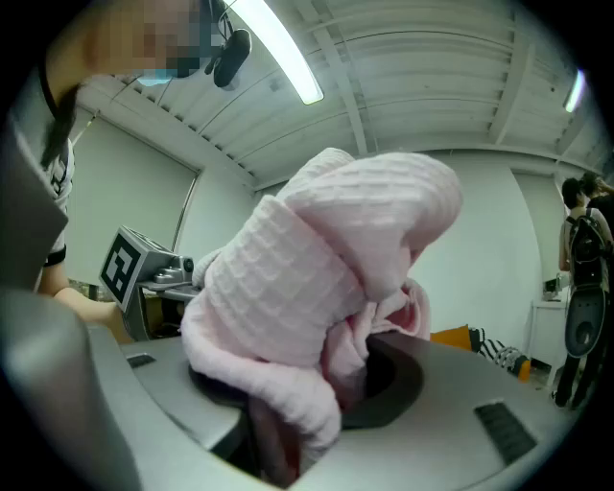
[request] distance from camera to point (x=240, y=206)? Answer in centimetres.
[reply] 229.7 centimetres.
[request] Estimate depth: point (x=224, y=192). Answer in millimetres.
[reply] 2001 millimetres.
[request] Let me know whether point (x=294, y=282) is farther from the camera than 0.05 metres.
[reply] Yes.
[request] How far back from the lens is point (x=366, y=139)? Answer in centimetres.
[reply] 157.1 centimetres.
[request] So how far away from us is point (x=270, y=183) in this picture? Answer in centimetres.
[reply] 236.8 centimetres.
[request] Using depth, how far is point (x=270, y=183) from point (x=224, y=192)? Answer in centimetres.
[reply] 78.1 centimetres.
